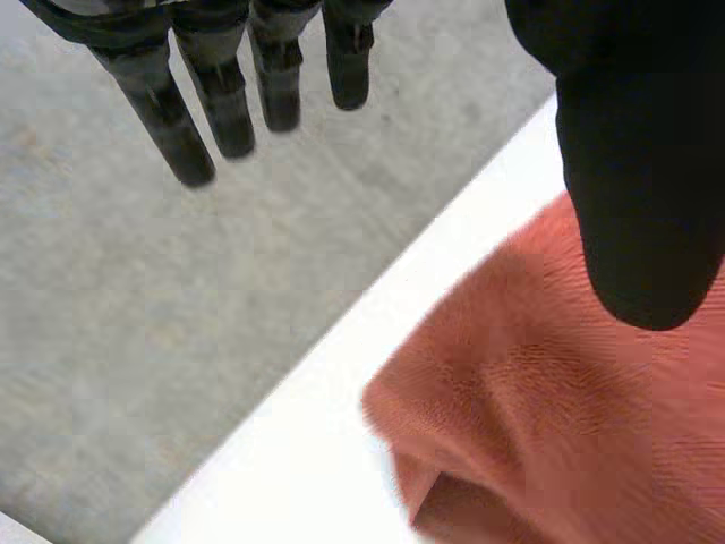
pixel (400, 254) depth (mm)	635
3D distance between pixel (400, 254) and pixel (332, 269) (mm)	101
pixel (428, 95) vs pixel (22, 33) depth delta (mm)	155
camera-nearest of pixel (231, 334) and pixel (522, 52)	pixel (231, 334)
